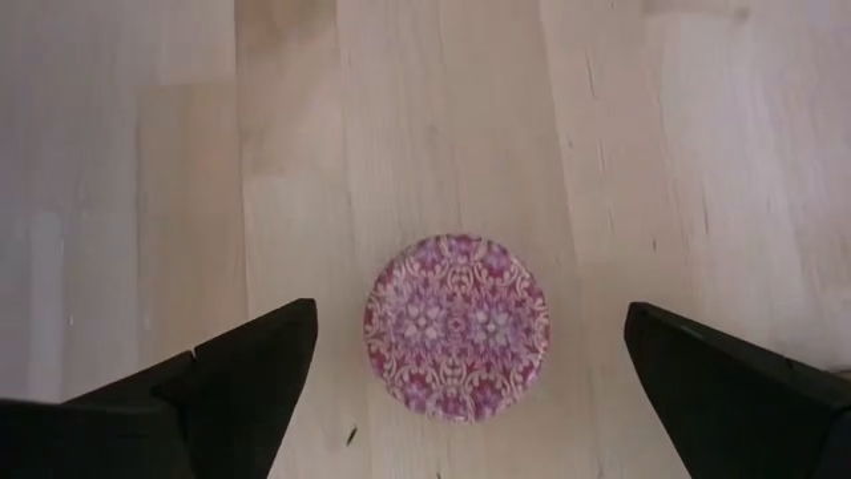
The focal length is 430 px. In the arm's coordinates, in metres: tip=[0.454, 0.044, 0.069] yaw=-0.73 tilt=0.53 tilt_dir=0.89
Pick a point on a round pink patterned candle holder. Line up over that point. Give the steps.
Round pink patterned candle holder: pixel (456, 317)
Spot straight below the gripper: (463, 319)
Gap right in the picture ~ -0.002 m
Gap up in the picture ~ 0.001 m
Picture right, in the arm's axes = (cos(yaw), sin(yaw)) = (cos(-0.73), sin(-0.73)) = (0.745, -0.667)
Picture up, in the arm's axes = (-sin(yaw), cos(yaw)) = (0.667, 0.745)
Move = gap right * picture right + gap up * picture up = -0.002 * (0.745, -0.667) + 0.001 * (0.667, 0.745) = (-0.001, 0.002) m
New position = tip + move = (0.454, 0.044) + (-0.001, 0.002) = (0.453, 0.046) m
Length of the move = sqrt((-0.001)**2 + 0.002**2) = 0.002 m
Already lined up (within 0.02 m)? 0.002 < 0.02, so yes
